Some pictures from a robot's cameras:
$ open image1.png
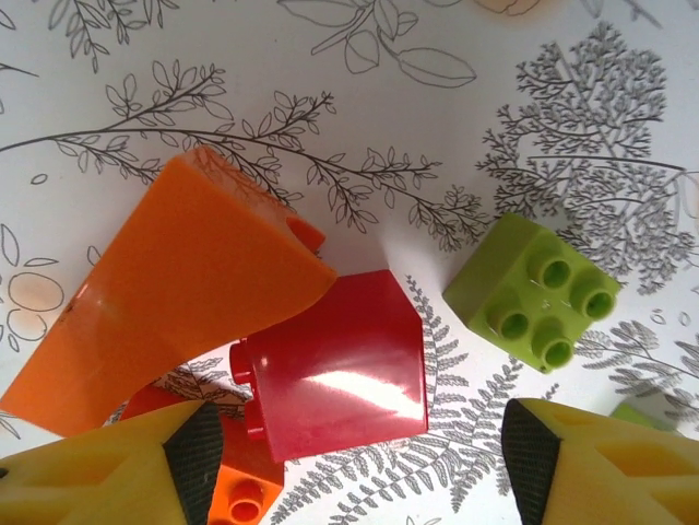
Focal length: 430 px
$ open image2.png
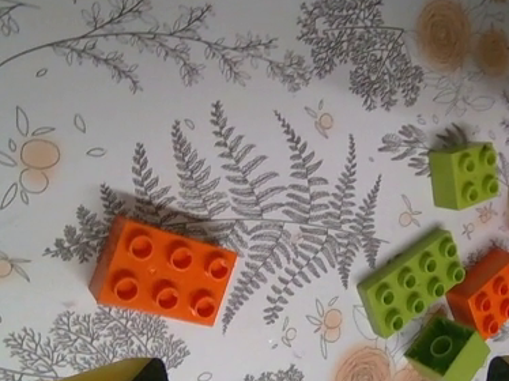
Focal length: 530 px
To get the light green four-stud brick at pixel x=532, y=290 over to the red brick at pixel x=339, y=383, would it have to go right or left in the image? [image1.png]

Left

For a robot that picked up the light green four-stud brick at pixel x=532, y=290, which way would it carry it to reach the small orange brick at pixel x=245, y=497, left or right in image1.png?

Left

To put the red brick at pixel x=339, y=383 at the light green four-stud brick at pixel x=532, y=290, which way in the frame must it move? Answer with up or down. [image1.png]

Up

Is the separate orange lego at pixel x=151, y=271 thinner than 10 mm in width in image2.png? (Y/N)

N

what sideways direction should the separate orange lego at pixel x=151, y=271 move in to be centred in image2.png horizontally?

Right

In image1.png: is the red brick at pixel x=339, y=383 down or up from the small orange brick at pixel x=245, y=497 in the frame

Up

